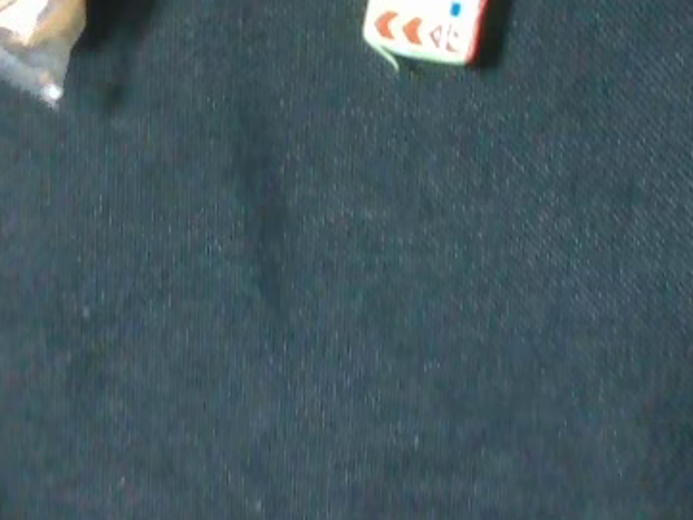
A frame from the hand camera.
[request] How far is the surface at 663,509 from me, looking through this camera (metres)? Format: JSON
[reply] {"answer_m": 0.349}
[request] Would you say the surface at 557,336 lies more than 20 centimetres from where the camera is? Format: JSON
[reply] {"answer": true}
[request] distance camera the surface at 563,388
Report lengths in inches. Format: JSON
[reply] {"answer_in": 13.6}
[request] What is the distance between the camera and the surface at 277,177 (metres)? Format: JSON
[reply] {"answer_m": 0.341}
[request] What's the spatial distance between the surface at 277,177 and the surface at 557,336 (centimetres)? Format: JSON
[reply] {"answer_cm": 9.5}
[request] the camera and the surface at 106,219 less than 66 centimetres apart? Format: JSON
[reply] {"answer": true}
